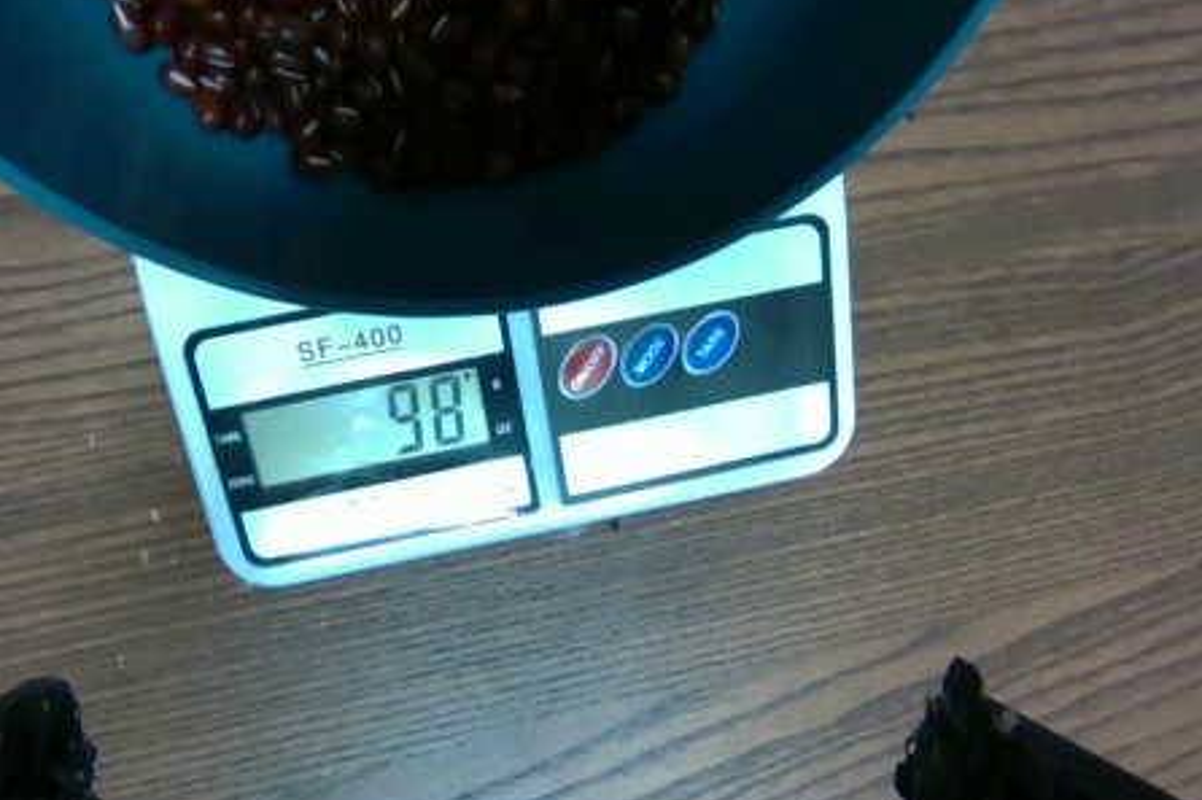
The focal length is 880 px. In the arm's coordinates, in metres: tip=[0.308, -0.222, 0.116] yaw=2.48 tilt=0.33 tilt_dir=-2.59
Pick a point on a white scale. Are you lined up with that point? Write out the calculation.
White scale: pixel (691, 435)
Where the gripper would land: (458, 498)
Gap right in the picture ≈ 0.054 m
Gap up in the picture ≈ 0.014 m
Picture right, in the arm's axes = (cos(yaw), sin(yaw)) = (cos(2.48), sin(2.48)) = (-0.789, 0.614)
Picture up, in the arm's axes = (-sin(yaw), cos(yaw)) = (-0.614, -0.789)
Move = gap right × picture right + gap up × picture up = 0.054 × (-0.789, 0.614) + 0.014 × (-0.614, -0.789) = (-0.051, 0.022) m
Target = tip + move = (0.308, -0.222) + (-0.051, 0.022) = (0.257, -0.200) m
Distance to move = √((-0.051)² + 0.022²) = 0.056 m
Lined up (within 0.02 m)? 0.056 ≥ 0.02, so no
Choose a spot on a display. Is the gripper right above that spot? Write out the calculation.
Display: pixel (370, 426)
Where the gripper would land: (458, 498)
Gap right in the picture ≈ -0.020 m
Gap up in the picture ≈ 0.017 m
Picture right, in the arm's axes = (cos(yaw), sin(yaw)) = (cos(2.48), sin(2.48)) = (-0.789, 0.614)
Picture up, in the arm's axes = (-sin(yaw), cos(yaw)) = (-0.614, -0.789)
Move = gap right × picture right + gap up × picture up = -0.020 × (-0.789, 0.614) + 0.017 × (-0.614, -0.789) = (0.005, -0.026) m
Target = tip + move = (0.308, -0.222) + (0.005, -0.026) = (0.313, -0.248) m
Distance to move = √(0.005² + (-0.026)²) = 0.026 m
Lined up (within 0.02 m)? 0.026 ≥ 0.02, so no
